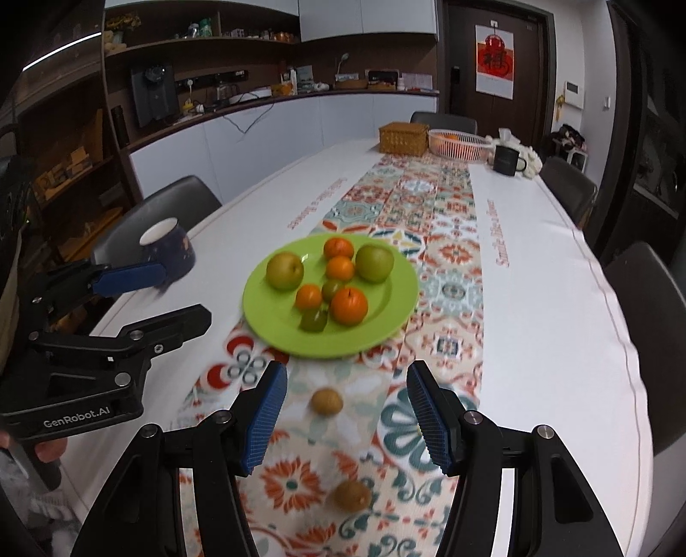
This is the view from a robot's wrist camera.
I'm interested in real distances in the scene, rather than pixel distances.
Measured point to point, the spot at (238, 379) and the spot at (315, 259) are 20.2cm apart.
In this image, the depth of the spot at (363, 306) is roughly 27.9cm.
As far as I can tell, the spot at (268, 100) is 116.0cm from the camera.
Measured from the camera, the spot at (238, 379) is 25.3cm away.
In this image, the depth of the spot at (358, 518) is roughly 15.4cm.
The distance from the camera to the spot at (476, 338) is 27.3cm.
